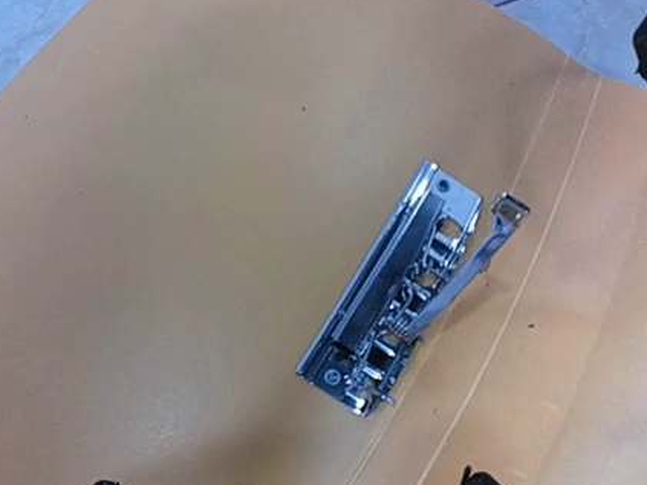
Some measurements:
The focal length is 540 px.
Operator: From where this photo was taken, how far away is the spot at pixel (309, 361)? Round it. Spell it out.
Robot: eighteen centimetres
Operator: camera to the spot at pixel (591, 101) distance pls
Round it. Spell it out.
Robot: twenty-four centimetres
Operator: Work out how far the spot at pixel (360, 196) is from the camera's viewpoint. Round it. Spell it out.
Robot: twenty-one centimetres
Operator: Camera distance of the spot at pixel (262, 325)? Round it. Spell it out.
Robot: nineteen centimetres
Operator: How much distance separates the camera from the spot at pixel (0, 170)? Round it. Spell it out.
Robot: twenty-one centimetres
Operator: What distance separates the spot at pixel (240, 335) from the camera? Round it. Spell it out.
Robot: nineteen centimetres
